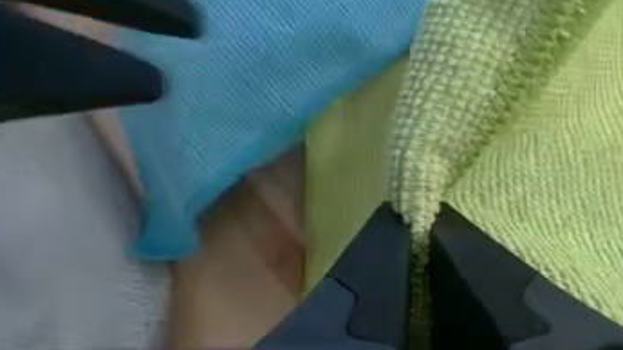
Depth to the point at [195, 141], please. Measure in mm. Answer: 204 mm
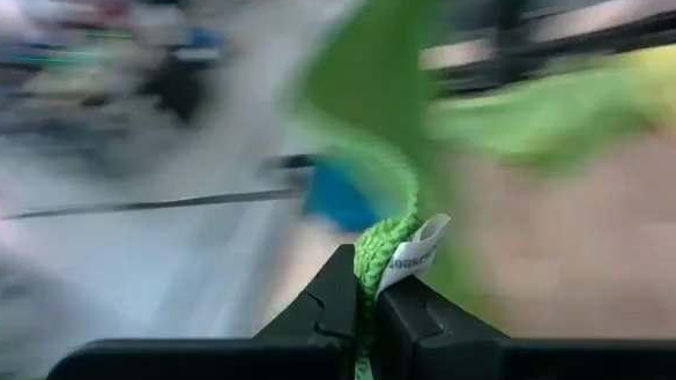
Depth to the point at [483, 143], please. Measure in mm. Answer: 605 mm
